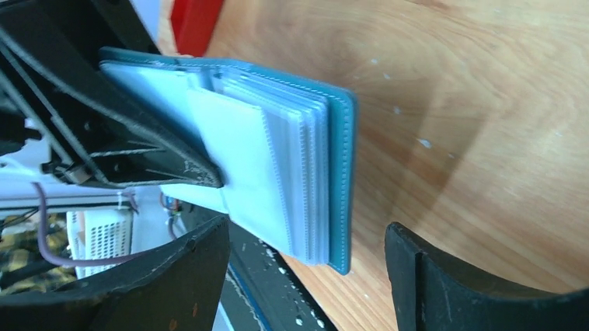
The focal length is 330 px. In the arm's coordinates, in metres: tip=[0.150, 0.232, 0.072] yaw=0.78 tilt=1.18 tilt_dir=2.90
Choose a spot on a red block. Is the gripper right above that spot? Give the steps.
Red block: pixel (193, 17)
Where the gripper would land: (335, 222)
Gap right in the picture ≈ -0.245 m
Gap up in the picture ≈ 0.210 m
Picture right, in the arm's axes = (cos(yaw), sin(yaw)) = (cos(0.78), sin(0.78)) = (0.711, 0.703)
Picture up, in the arm's axes = (-sin(yaw), cos(yaw)) = (-0.703, 0.711)
Move = gap right × picture right + gap up × picture up = -0.245 × (0.711, 0.703) + 0.210 × (-0.703, 0.711) = (-0.322, -0.023) m
Target = tip + move = (0.150, 0.232) + (-0.322, -0.023) = (-0.172, 0.209) m
Distance to move = √((-0.322)² + (-0.023)²) = 0.323 m
Lined up (within 0.02 m)? 0.323 ≥ 0.02, so no
